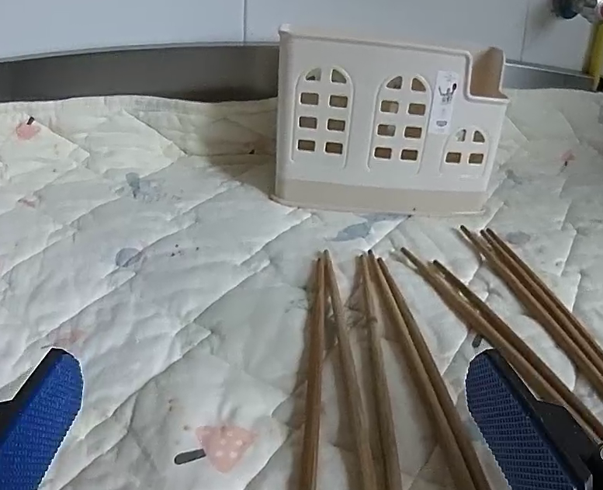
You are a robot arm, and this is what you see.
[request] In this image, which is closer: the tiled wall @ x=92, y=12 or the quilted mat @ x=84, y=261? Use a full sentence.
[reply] In this photo, of the tiled wall @ x=92, y=12 and the quilted mat @ x=84, y=261, the one closer to the camera is the quilted mat.
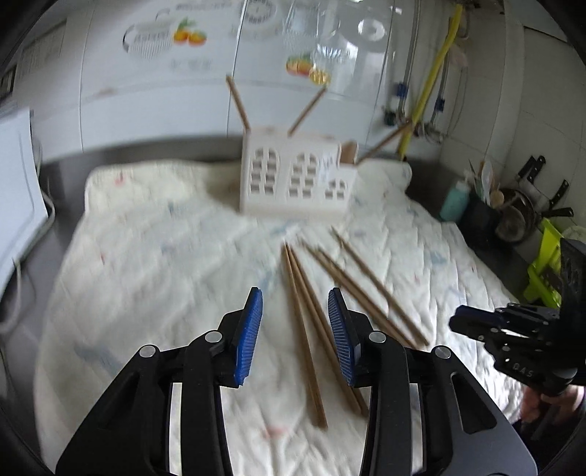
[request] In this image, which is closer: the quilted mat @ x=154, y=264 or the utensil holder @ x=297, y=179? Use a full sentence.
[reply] In this photo, of the quilted mat @ x=154, y=264 and the utensil holder @ x=297, y=179, the one closer to the camera is the quilted mat.
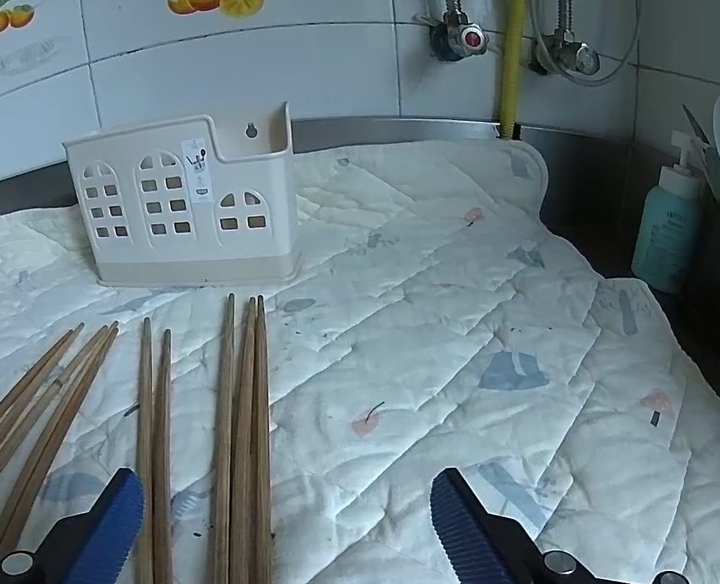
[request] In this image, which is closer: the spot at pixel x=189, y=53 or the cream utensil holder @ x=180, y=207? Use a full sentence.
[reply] In this photo, of the spot at pixel x=189, y=53 and the cream utensil holder @ x=180, y=207, the one closer to the camera is the cream utensil holder @ x=180, y=207.
